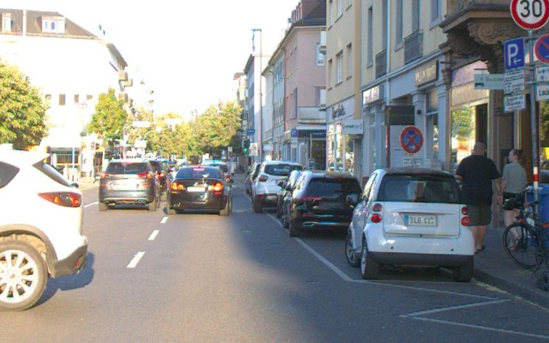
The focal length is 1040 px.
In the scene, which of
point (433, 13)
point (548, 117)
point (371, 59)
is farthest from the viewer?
point (371, 59)

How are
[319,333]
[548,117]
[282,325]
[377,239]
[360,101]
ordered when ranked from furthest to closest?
[360,101]
[548,117]
[377,239]
[282,325]
[319,333]

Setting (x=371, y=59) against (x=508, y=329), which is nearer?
(x=508, y=329)

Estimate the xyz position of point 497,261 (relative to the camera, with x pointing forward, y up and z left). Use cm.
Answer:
(1673, -136, -353)

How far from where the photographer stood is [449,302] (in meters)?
12.7

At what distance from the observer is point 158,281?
14.4m

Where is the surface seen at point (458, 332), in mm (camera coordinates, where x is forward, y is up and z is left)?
(10331, -1504, -1799)

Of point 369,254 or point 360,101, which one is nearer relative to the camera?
point 369,254

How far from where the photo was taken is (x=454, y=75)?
2812cm

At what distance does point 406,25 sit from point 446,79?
22.5ft

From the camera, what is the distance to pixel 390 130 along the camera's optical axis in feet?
125

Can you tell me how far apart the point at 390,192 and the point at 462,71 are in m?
12.9

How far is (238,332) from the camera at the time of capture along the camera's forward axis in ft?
32.4

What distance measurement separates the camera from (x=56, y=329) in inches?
391

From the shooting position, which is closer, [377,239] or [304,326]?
[304,326]

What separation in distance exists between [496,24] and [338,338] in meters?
13.6

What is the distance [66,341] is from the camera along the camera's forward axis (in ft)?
30.6

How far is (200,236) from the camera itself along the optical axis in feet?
77.4

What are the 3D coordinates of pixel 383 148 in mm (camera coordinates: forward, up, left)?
(41315, 861, -4281)

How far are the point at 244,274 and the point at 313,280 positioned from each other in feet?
3.77

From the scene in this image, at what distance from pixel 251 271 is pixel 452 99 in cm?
1366

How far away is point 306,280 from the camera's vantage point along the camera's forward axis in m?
15.0

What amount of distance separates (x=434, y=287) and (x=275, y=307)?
10.4 feet
